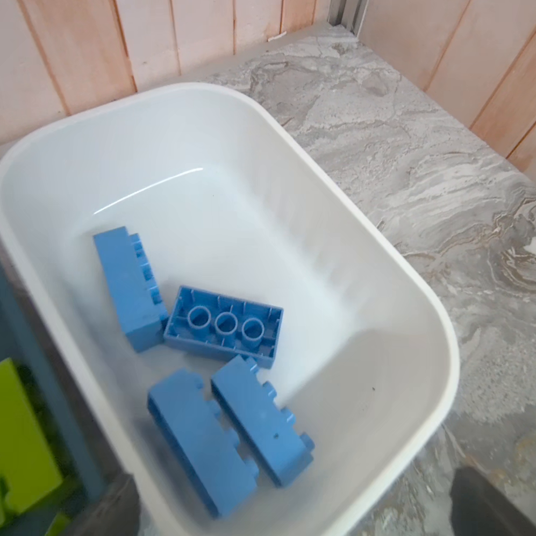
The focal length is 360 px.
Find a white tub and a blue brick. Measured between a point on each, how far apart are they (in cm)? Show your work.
White tub: pixel (178, 162), depth ≈ 26.3 cm
Blue brick: pixel (221, 476), depth ≈ 15.9 cm
Difference in the image plane ≈ 16.9 cm
Depth difference = 26.3 − 15.9 = 10.4 cm
Straight-line distance = √(difference in the image plane² + depth difference²) = √(16.9² + 10.4²) = 19.8 cm
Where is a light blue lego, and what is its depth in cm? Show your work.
Location: (282, 449)
Edge pixels: (224, 366), (300, 472)
Size in the image = √((300 − 224)² + (472 − 366)²) = 130 px
Real size ≈ 6.1 cm
Distance from the camera = focal length × real size ÷ size in the image = 360 × 6.1 ÷ 130 = 16.9 cm
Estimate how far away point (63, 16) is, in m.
0.265
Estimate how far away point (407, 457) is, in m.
0.157
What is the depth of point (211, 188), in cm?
27.5
